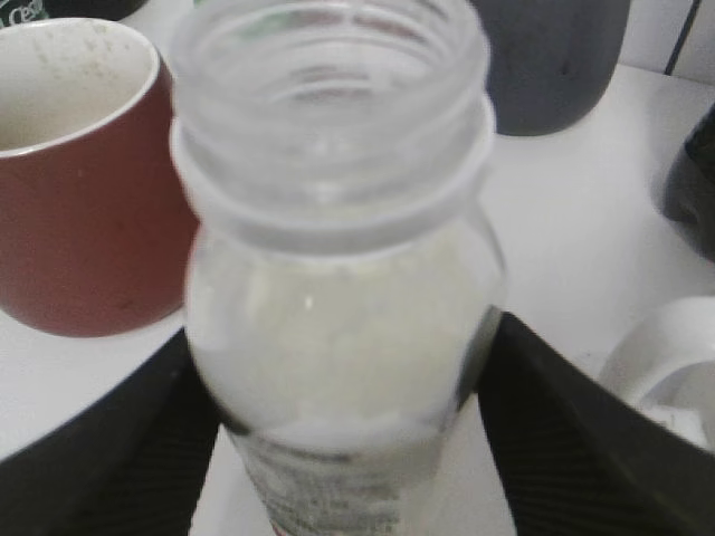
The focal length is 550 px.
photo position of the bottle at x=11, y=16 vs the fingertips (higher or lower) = higher
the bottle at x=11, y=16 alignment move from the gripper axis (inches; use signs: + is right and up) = (-6.0, 2.6)
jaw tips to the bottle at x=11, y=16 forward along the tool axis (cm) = 17.6
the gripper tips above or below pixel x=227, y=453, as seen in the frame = above
